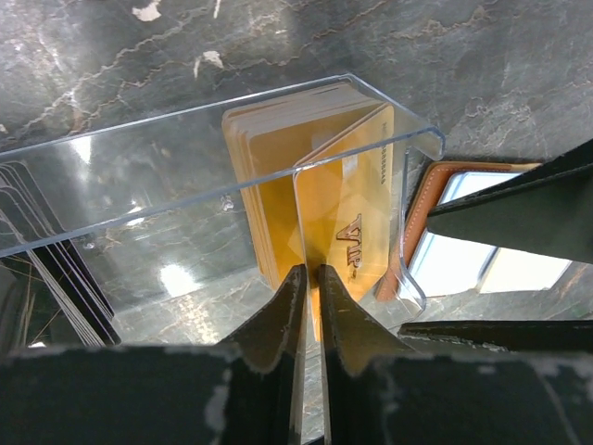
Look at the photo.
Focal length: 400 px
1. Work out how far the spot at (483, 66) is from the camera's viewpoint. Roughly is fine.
19 centimetres
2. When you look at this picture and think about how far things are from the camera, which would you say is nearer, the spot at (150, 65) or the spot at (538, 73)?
the spot at (150, 65)
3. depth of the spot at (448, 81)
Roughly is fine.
19 centimetres
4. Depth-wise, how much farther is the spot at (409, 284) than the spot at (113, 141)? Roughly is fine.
11 centimetres
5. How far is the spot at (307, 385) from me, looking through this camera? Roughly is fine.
30 centimetres
